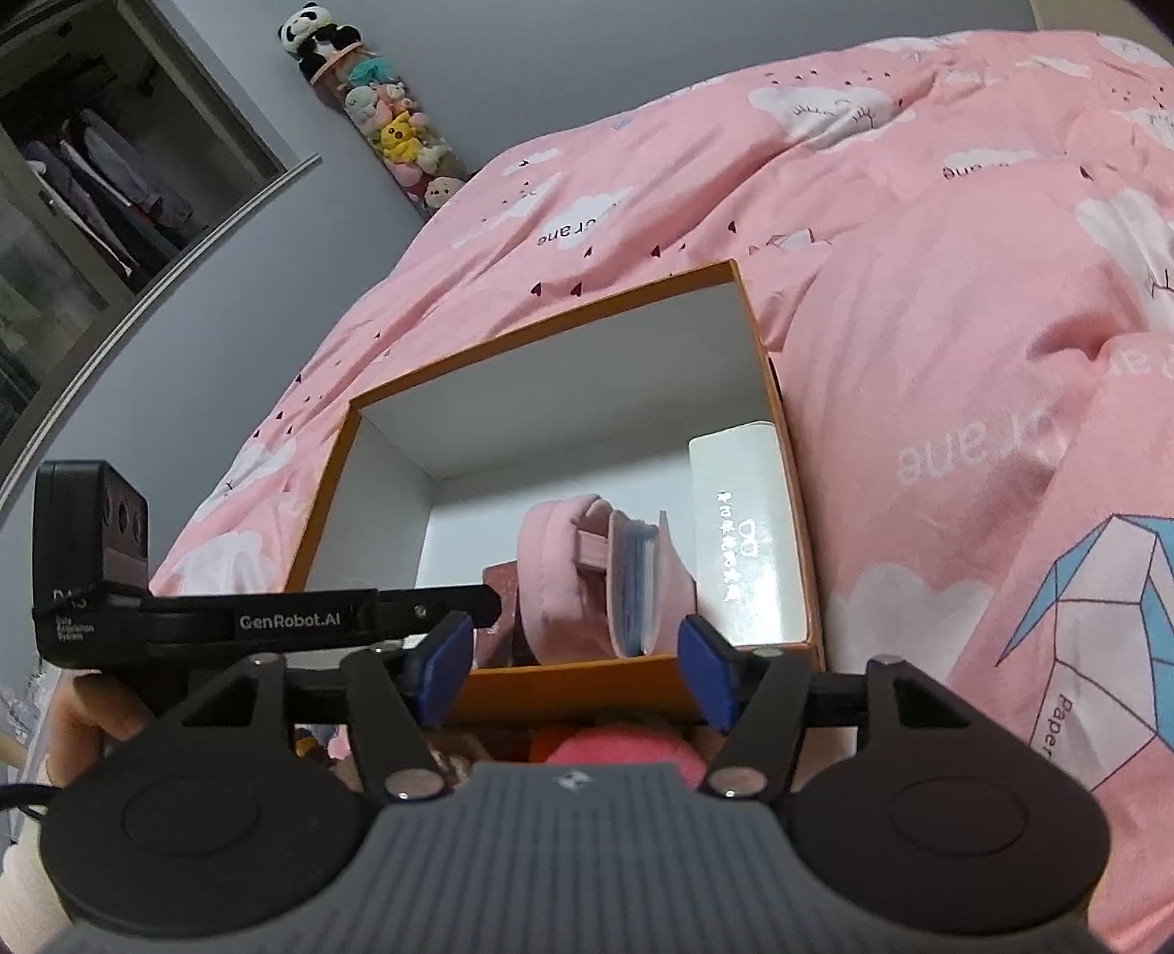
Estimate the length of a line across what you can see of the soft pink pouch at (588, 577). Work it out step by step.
True span ~ 7.4 cm
Edges: (518, 584), (686, 568)
Span in pixels = sqrt((686 - 518)**2 + (584 - 568)**2) = 169 px
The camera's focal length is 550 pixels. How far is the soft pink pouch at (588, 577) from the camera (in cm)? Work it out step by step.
Depth = focal length * true span / span in pixels = 550 * 7.4 / 169 = 24.1 cm
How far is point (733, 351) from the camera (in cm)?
33.1
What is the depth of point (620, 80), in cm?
155.8
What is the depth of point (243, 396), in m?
1.442
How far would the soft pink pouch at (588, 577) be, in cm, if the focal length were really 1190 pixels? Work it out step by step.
Depth = focal length * true span / span in pixels = 1190 * 7.4 / 169 = 52.1 cm
